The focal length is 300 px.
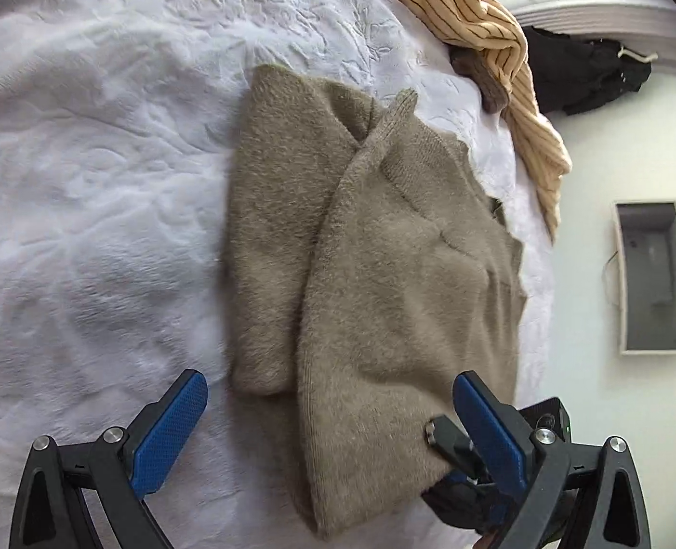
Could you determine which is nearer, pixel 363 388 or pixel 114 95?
pixel 114 95

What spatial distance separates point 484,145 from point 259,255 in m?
0.35

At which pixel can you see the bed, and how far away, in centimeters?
(85,174), 8.3 centimeters

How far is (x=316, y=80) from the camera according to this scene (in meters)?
0.16

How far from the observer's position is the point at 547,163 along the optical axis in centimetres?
54.0

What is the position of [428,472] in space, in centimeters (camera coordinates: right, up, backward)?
(5.4, -11.5, -14.0)

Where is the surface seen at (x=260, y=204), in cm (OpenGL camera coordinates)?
(-3.4, 3.1, -12.7)

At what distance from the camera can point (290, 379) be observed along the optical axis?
5.04 inches

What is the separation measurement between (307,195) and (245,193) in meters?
0.03

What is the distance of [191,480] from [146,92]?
0.18 meters

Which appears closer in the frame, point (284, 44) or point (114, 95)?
point (114, 95)

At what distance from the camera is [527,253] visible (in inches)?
18.62

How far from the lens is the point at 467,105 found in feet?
0.97

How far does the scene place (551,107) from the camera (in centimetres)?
117.5

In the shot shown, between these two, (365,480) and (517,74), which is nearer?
(365,480)

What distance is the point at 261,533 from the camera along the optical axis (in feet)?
0.39

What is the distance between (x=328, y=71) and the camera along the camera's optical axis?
0.584ft

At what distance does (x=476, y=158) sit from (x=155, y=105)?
1.067 feet
